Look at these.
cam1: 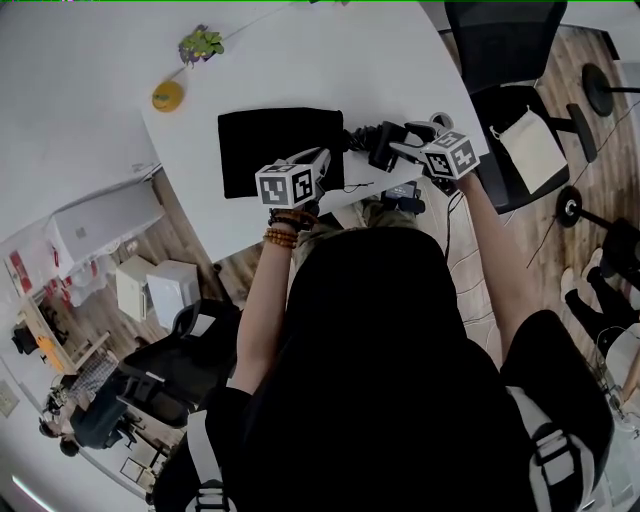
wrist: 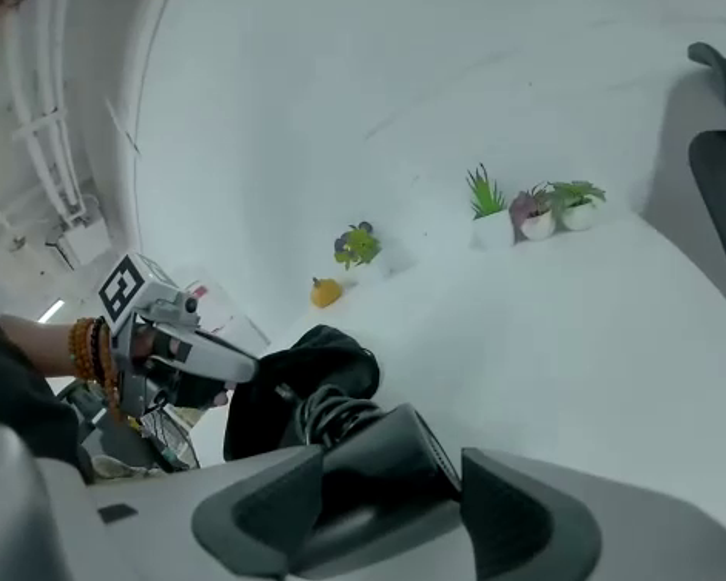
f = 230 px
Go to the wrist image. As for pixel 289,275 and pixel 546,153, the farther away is pixel 289,275.
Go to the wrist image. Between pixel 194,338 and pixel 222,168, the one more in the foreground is pixel 194,338.
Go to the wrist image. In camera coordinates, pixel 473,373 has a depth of 19 centimetres.
